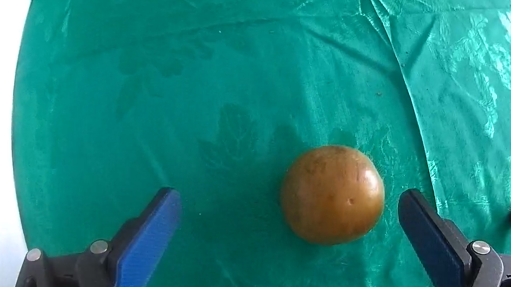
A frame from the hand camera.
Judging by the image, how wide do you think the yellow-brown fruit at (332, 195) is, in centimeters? 4.6 cm
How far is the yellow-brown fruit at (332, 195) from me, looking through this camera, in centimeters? 10.0 cm
